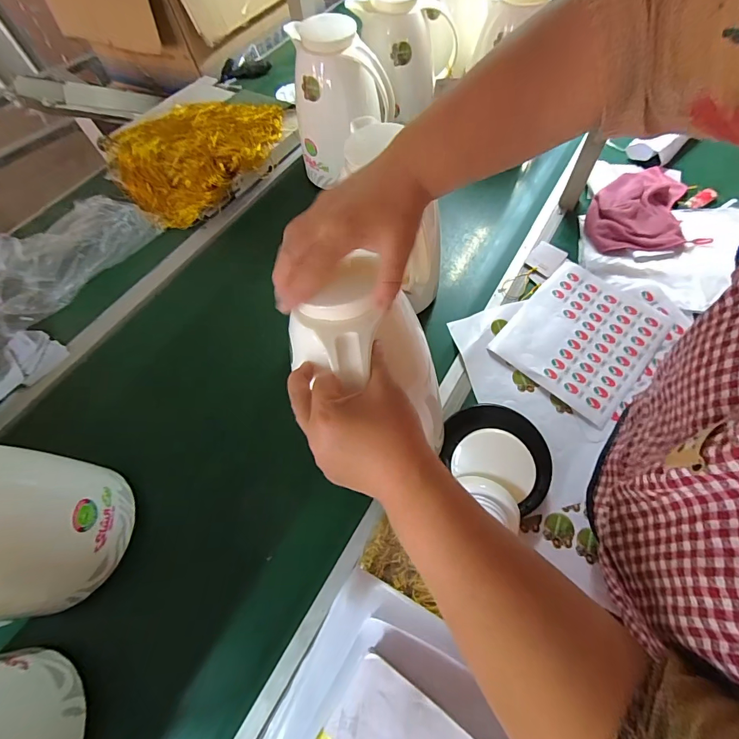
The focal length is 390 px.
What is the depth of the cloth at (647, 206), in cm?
69.1
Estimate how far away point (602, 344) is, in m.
0.58
